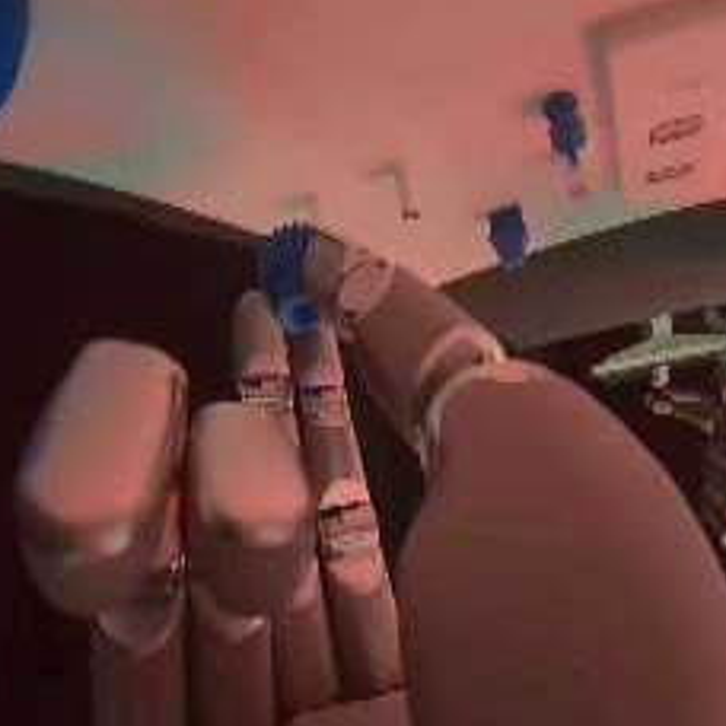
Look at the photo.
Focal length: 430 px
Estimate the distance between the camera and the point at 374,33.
~11.0 cm
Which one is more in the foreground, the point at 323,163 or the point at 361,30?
the point at 361,30
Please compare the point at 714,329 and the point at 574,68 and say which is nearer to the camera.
the point at 574,68
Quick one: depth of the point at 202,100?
~12.2 cm
